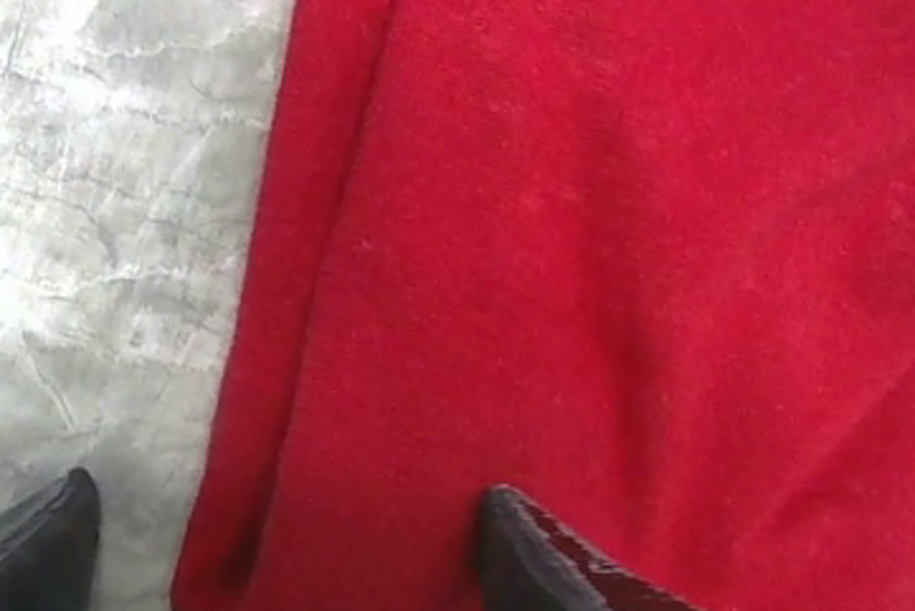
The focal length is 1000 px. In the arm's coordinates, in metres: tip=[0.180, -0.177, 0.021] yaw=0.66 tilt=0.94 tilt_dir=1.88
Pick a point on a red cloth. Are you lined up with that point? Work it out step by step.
Red cloth: pixel (695, 199)
Going straight down, the gripper lands at: (278, 499)
Offset right in the image ≈ 0.070 m
Offset up in the image ≈ 0.048 m
Image right, in the arm's axes = (cos(yaw), sin(yaw)) = (cos(0.66), sin(0.66)) = (0.790, 0.613)
Image up, in the arm's axes = (-sin(yaw), cos(yaw)) = (-0.613, 0.790)
Move = offset right × image right + offset up × image up = 0.070 × (0.790, 0.613) + 0.048 × (-0.613, 0.790) = (0.026, 0.081) m
New position = tip + move = (0.180, -0.177) + (0.026, 0.081) = (0.206, -0.096) m
Distance to move = √(0.026² + 0.081²) = 0.085 m
Lined up (within 0.02 m)? 0.085 ≥ 0.02, so no
